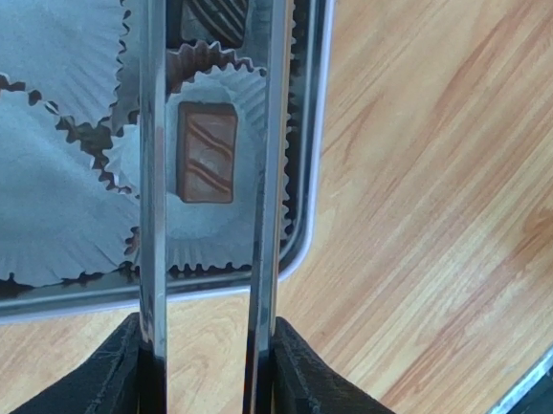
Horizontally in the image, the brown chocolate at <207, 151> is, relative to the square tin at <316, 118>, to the left.
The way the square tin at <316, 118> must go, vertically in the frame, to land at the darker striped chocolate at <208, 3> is up.
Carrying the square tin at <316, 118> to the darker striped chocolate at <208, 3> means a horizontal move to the left in the frame.
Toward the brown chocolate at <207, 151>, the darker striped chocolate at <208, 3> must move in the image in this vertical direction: down.
